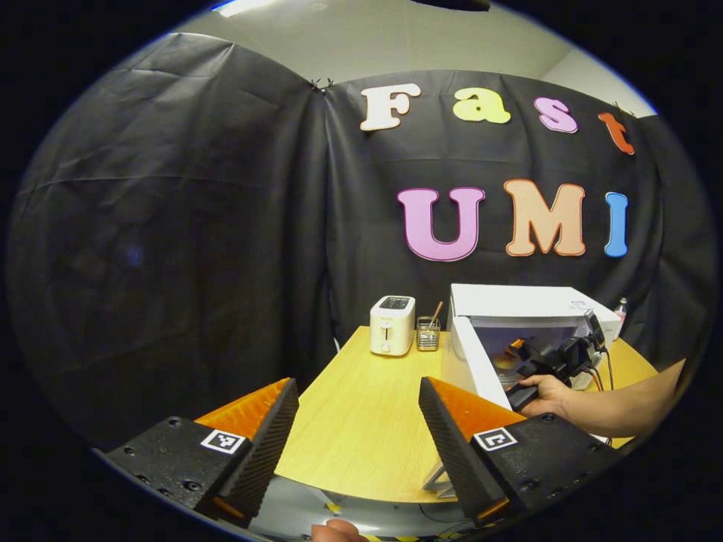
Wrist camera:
Query: Along the viewing direction, how far away is the toaster at (x=392, y=325)? Answer in cm.
Result: about 64.4 cm
Query: Would you say the small holder at (x=428, y=336) or the light wooden table at (x=359, y=421) is farther from the camera?
Result: the small holder
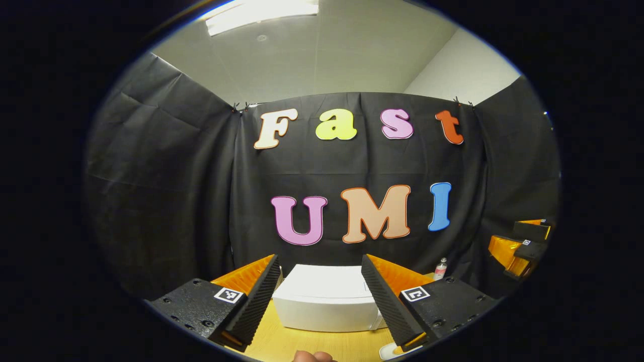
Query: Along the viewing direction, how far away is the white microwave at (x=327, y=301)? Answer in cm.
Result: about 32.1 cm
Query: Would you say the point at (x=221, y=99) or the small bottle at (x=440, y=269) is farther from the camera?
Result: the point at (x=221, y=99)
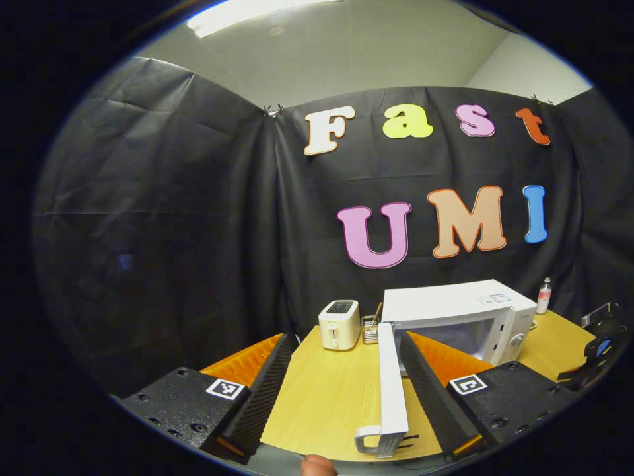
Query: Along the viewing direction, how far away is the microwave oven at (x=458, y=317)? Answer in cm.
Result: about 36.1 cm
Query: Would you say the wooden table at (x=323, y=396) or the white toaster at (x=339, y=324) is farther from the camera?
Result: the white toaster
